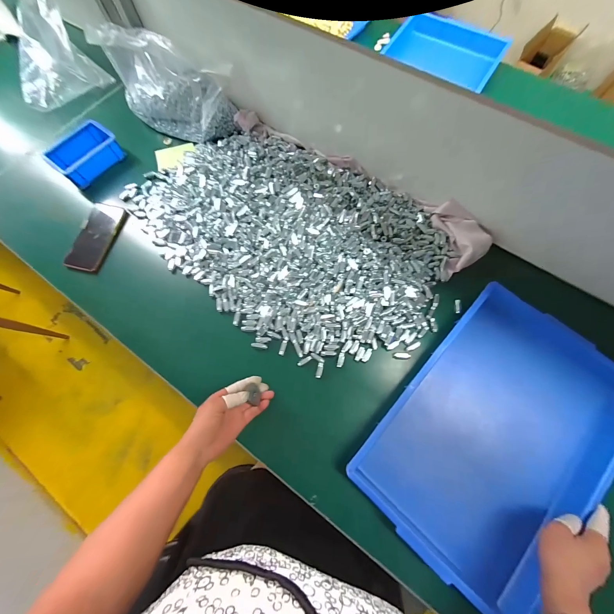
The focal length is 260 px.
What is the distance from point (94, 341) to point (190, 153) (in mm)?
1194

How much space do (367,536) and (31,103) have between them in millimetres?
1255

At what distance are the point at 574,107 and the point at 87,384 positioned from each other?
2101mm

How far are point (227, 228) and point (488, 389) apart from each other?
0.577 metres

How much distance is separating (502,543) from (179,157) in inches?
38.90

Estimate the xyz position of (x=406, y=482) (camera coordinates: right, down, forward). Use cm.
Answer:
(15.6, 27.5, 41.5)

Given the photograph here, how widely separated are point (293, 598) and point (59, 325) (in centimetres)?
178.8

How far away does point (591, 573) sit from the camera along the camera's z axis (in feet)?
1.028

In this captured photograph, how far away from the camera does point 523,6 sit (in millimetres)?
1404

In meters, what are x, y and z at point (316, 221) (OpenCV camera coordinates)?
(0.018, -0.165, 0.510)

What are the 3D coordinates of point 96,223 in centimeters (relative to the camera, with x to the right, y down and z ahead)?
(-47.4, -18.9, 59.6)

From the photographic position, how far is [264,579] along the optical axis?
0.604ft

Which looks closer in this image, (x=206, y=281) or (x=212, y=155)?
(x=206, y=281)

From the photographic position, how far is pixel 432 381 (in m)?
0.461

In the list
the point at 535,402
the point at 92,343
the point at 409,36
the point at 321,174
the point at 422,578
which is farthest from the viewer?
the point at 92,343

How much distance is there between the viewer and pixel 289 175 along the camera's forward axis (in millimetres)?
549

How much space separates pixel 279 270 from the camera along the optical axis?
52.1 centimetres

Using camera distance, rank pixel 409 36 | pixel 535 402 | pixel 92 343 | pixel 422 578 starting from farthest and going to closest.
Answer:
pixel 92 343, pixel 409 36, pixel 535 402, pixel 422 578

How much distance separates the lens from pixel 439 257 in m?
0.555

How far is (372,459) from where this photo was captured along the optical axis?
416 mm

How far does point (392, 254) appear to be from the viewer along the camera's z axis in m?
0.537

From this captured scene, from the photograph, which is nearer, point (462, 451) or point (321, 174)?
point (462, 451)

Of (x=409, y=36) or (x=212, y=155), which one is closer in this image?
(x=212, y=155)
